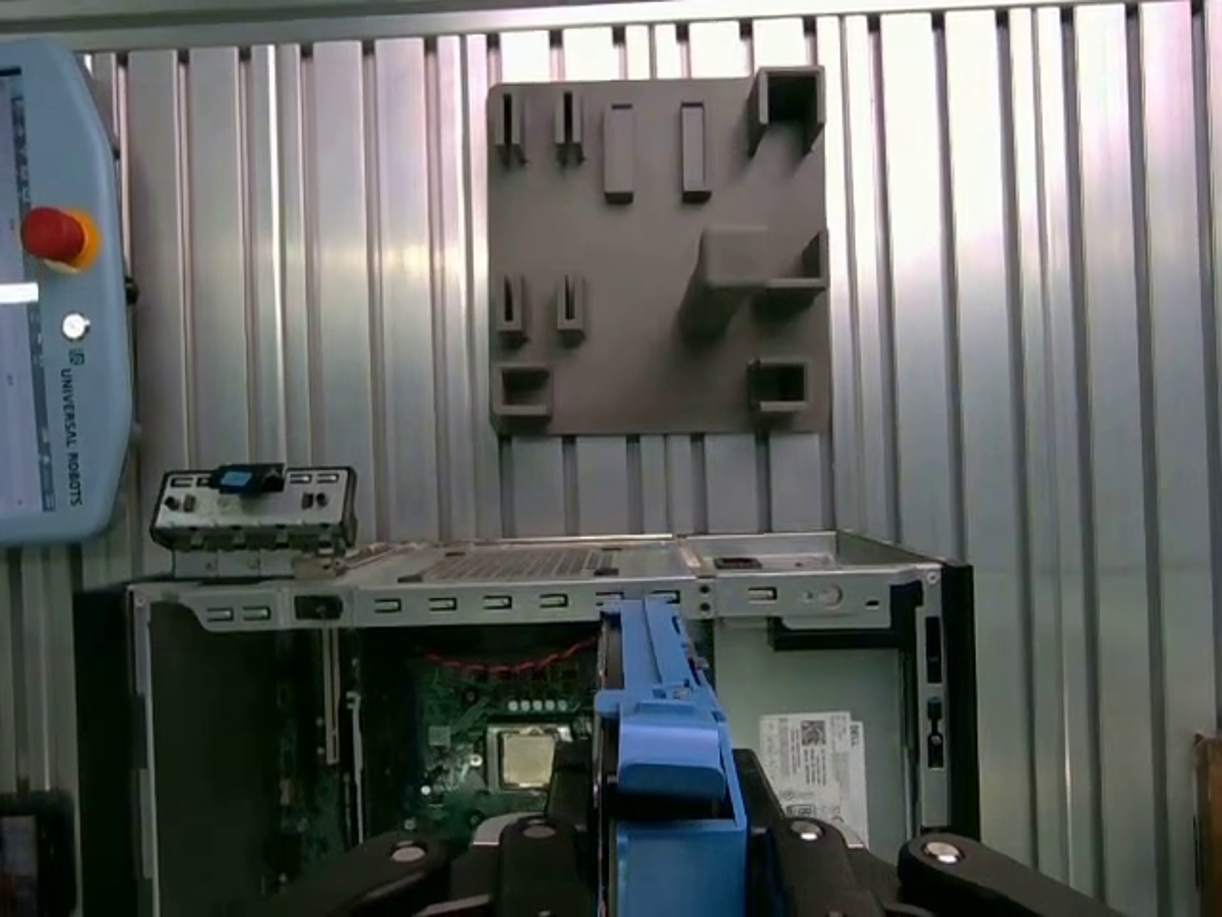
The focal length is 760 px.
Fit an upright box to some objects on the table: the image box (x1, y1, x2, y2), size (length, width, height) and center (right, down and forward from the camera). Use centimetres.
gray plastic fixture plate: [487, 67, 831, 436]; [21.3, 20.3, 14.5]; [2.8, -12.3, 39.7] cm

